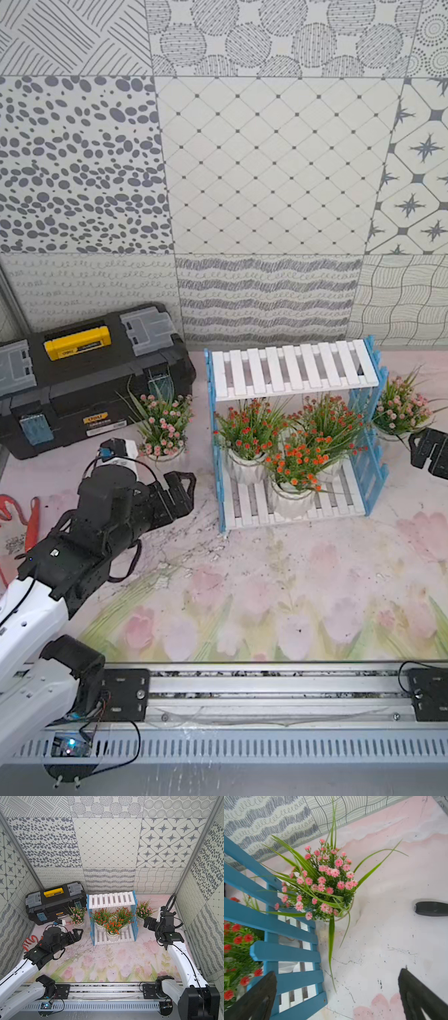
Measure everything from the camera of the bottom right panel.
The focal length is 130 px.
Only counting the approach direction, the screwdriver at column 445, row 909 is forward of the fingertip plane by 14 centimetres.
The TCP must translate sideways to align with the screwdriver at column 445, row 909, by 19 centimetres right.
